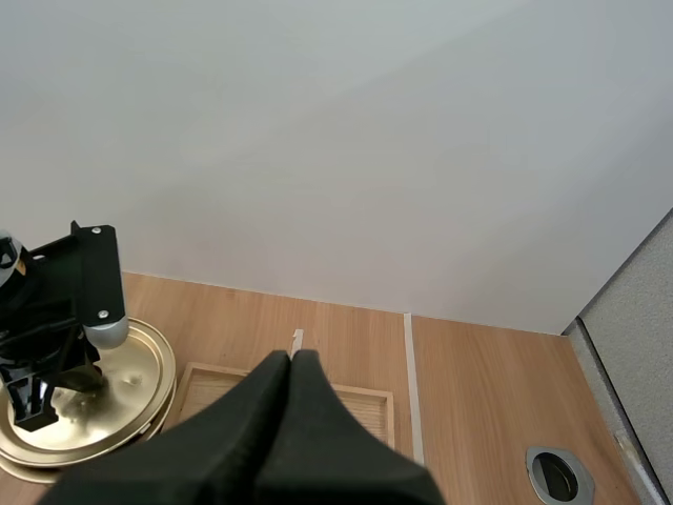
### depth from camera for the point at (20, 403)
Give it in cm.
30.9cm

### Tell me the distance from the camera to the point at (613, 26). Give it in cm.
35.7cm

### What's the distance from my viewpoint to the point at (324, 194) in cm?
49.8cm

